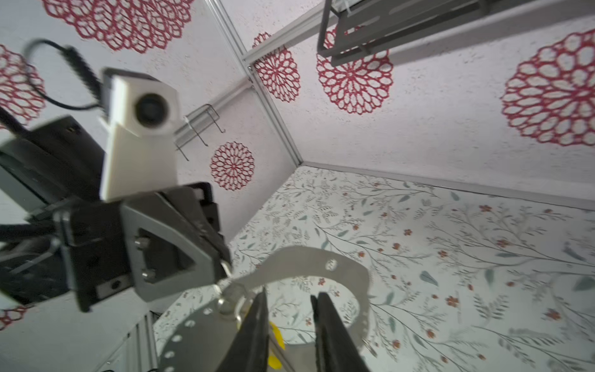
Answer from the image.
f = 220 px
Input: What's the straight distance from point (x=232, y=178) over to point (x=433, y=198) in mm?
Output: Approximately 631 mm
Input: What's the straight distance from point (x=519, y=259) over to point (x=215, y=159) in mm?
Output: Approximately 778 mm
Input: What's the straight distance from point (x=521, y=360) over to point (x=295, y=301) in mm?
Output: Approximately 348 mm
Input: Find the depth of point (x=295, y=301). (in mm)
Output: Approximately 474 mm
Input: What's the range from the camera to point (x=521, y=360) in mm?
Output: Approximately 278 mm
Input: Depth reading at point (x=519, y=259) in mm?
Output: Approximately 348 mm
